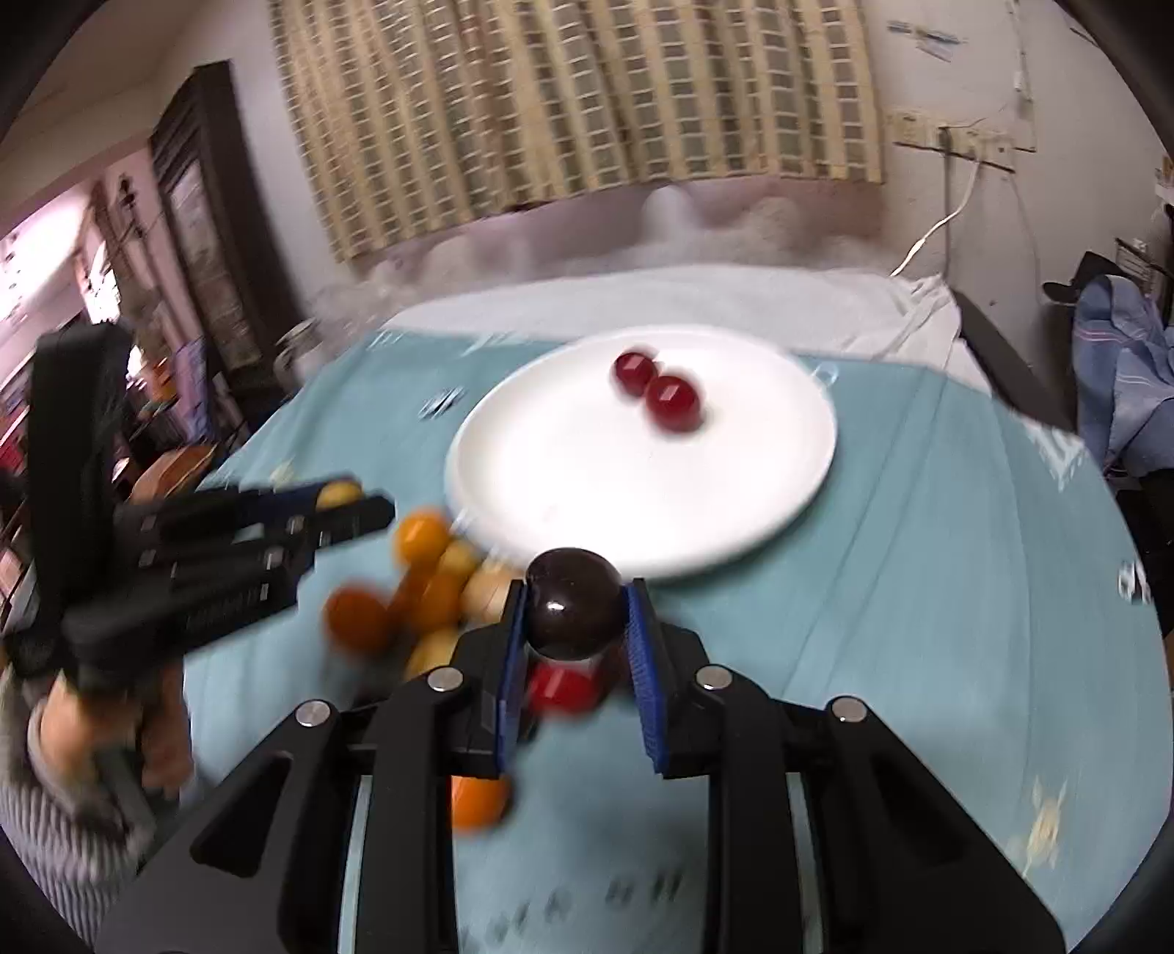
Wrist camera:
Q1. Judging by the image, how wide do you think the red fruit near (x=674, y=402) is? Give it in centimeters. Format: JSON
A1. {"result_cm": 3.7}

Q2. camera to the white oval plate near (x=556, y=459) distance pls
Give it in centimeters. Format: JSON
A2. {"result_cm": 32.0}

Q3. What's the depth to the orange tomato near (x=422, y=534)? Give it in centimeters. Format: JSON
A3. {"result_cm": 25.7}

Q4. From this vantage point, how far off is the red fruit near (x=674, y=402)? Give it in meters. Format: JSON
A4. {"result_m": 0.289}

